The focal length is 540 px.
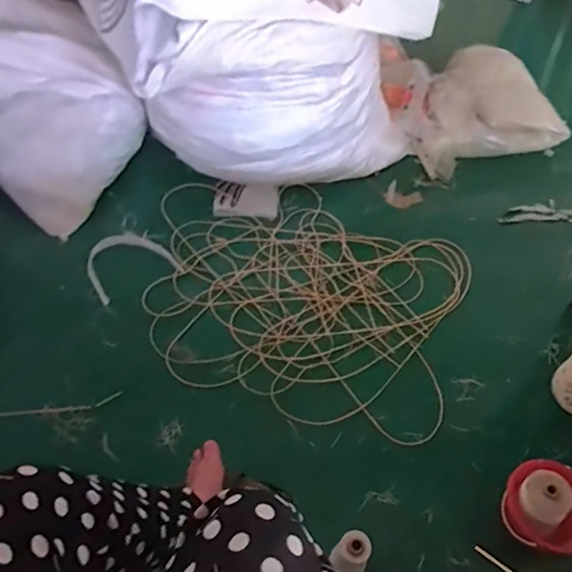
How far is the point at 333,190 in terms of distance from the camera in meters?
1.894

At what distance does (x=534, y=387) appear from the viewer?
55.49 inches

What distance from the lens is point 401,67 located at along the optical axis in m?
2.167

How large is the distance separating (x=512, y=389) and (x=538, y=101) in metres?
1.140

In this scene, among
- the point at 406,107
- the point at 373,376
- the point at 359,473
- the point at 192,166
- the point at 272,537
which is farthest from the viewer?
the point at 406,107

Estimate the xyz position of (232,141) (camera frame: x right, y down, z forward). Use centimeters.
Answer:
(-16.9, -45.2, 171.5)

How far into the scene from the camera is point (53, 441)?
4.490ft

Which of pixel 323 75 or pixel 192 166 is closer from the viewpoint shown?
pixel 323 75

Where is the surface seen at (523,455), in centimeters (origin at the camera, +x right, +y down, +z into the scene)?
(58.2, 41.5, 128.4)

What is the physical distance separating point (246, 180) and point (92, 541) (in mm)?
1473

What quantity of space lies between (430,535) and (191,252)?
1077 mm

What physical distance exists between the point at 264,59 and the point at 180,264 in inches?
25.67

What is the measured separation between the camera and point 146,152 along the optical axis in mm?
1997

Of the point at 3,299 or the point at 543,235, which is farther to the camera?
the point at 543,235

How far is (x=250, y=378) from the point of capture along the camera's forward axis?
146.1 centimetres

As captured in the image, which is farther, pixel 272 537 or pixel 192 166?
pixel 192 166

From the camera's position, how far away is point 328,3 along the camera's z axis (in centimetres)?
140.5

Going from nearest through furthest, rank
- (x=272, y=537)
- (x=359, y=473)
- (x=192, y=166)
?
(x=272, y=537) < (x=359, y=473) < (x=192, y=166)

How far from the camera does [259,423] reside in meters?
1.379

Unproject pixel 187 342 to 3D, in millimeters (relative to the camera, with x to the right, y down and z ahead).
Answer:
(-280, 162, 1532)

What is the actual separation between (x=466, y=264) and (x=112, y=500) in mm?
1321

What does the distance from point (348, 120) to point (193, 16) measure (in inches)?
21.61

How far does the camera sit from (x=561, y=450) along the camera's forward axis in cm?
126.6
